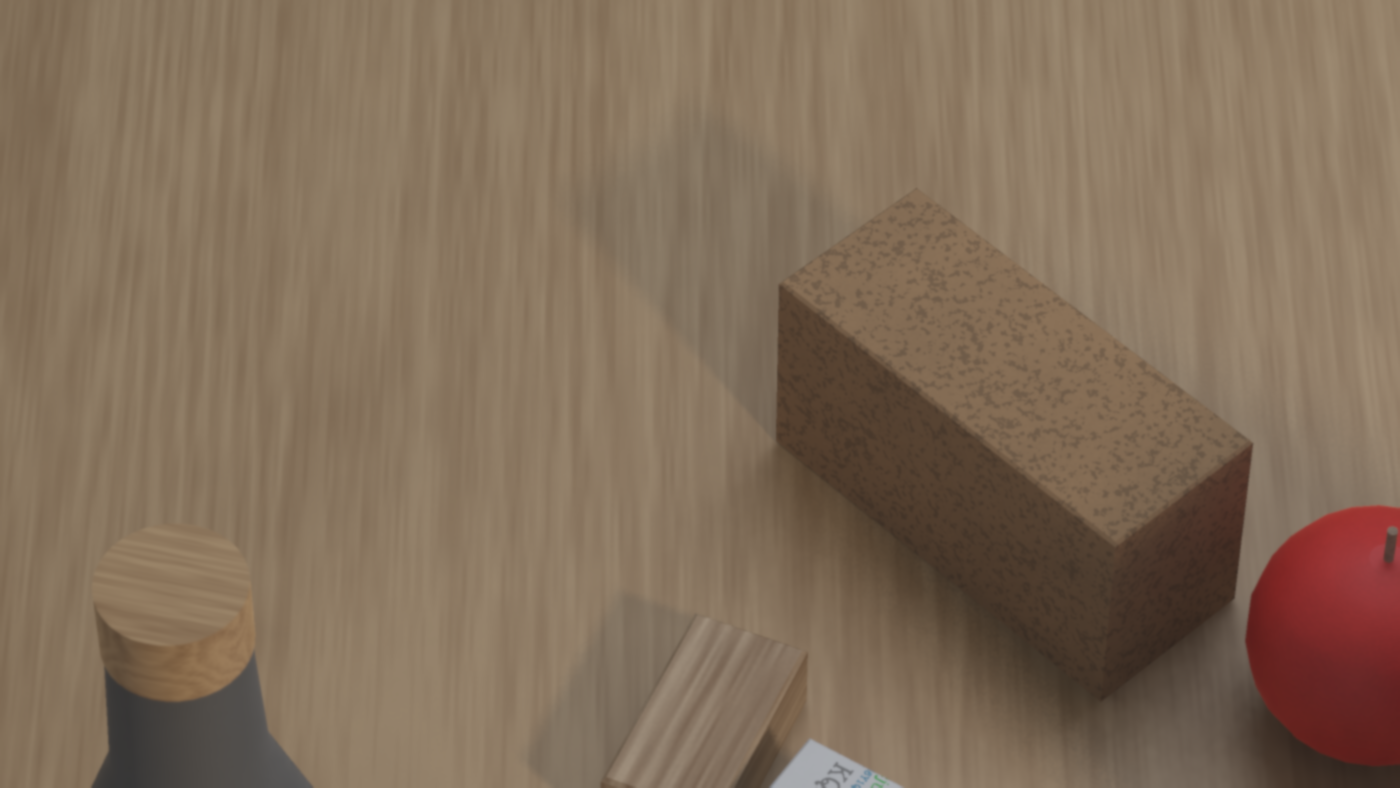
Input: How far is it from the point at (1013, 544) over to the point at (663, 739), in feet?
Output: 0.3 feet
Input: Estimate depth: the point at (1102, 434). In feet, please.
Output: 4.2 feet
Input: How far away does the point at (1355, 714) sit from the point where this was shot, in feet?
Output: 4.1 feet
